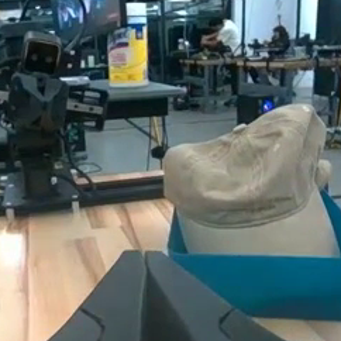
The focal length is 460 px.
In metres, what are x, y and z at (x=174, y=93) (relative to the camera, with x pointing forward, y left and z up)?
(1.136, -0.003, 0.186)

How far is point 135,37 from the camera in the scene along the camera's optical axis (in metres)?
1.198

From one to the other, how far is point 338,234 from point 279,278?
0.381 feet

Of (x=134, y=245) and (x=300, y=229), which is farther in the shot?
(x=134, y=245)

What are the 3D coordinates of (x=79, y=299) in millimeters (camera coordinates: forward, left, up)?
(474, 98, -138)

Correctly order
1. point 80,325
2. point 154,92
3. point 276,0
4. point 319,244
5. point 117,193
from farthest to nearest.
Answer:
1. point 276,0
2. point 154,92
3. point 117,193
4. point 319,244
5. point 80,325

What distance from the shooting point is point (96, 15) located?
1.151 m

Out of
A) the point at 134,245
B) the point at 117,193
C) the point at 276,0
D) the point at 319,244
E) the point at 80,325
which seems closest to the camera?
the point at 80,325

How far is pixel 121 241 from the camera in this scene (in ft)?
2.026

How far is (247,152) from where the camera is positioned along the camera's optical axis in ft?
1.647

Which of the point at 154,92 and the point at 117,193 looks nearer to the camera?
the point at 117,193

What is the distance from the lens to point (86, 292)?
48.7cm

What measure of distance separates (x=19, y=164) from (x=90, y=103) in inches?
7.71

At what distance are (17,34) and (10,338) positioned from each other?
1.342 ft

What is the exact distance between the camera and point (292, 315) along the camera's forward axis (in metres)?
0.439

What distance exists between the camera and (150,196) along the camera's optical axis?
2.591 feet

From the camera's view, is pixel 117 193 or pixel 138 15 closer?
pixel 117 193

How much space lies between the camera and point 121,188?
0.816 m

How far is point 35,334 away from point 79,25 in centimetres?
100.6

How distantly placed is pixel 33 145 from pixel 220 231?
0.365 metres

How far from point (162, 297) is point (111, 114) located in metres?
1.052

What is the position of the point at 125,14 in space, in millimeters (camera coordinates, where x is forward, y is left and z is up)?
(1053, 105, 354)

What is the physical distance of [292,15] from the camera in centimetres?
548.7
